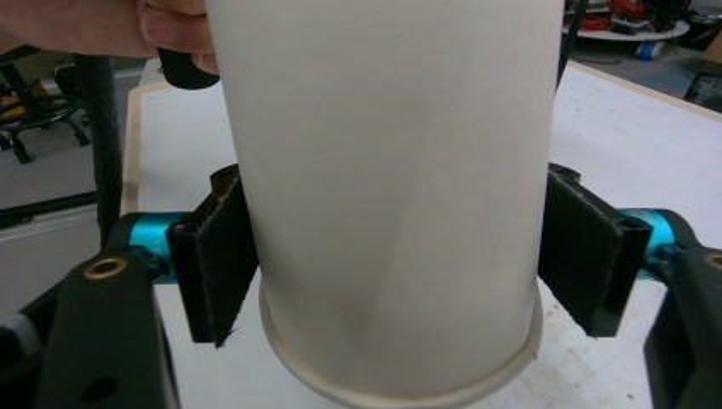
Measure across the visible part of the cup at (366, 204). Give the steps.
True size ≈ 6.6 cm
Edge pixels: (247, 204), (544, 204)
Size in the image = 544 - 247 = 297 px
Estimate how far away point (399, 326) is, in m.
0.078
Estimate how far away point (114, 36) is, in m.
0.154
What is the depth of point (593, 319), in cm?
8.1
